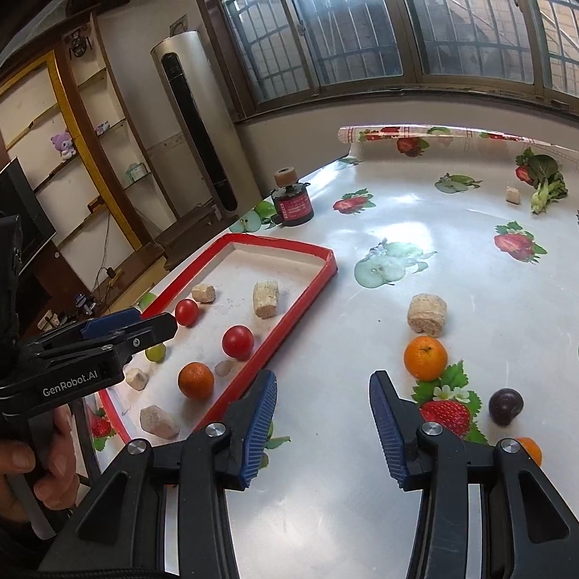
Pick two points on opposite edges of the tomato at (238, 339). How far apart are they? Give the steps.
Real size ≈ 3.3 cm
Endpoints: (232, 357), (244, 326)
Size in the image = √((244 − 232)² + (357 − 326)²) = 33 px
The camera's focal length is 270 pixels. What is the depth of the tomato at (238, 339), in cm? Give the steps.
Depth = focal length × real size / size in the image = 270 × 3.3 / 33 = 27.0 cm
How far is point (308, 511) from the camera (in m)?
0.156
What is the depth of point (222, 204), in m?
1.855
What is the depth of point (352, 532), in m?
0.139
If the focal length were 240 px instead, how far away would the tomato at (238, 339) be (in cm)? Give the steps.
Depth = focal length × real size / size in the image = 240 × 3.3 / 33 = 24.0 cm
